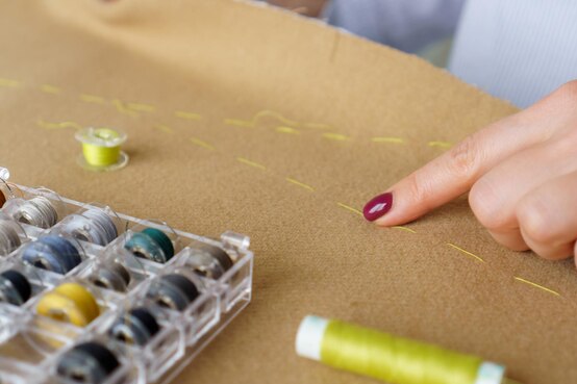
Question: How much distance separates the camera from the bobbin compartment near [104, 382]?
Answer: 0.314m.

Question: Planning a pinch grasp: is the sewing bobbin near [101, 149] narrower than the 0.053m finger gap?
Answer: Yep.

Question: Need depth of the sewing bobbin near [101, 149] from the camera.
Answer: 0.436m.

